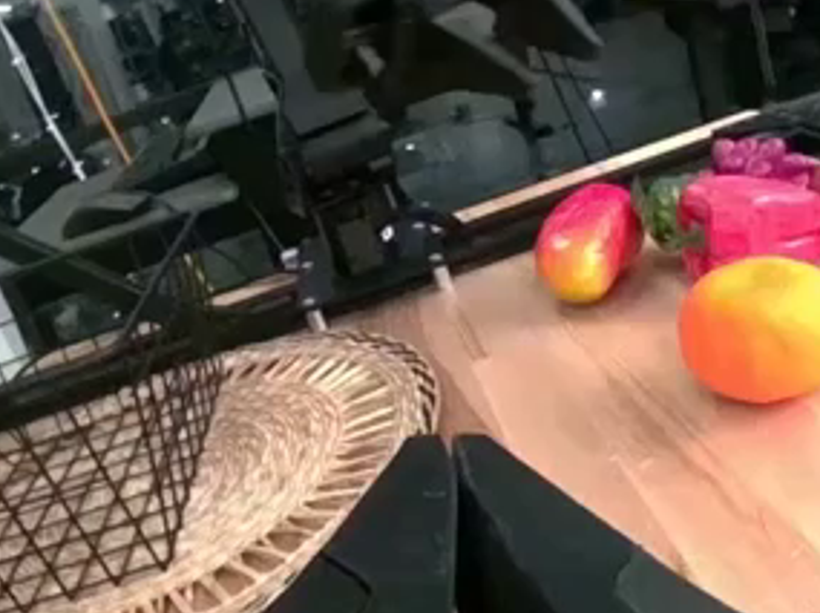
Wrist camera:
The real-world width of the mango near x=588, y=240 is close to 6.7 centimetres.
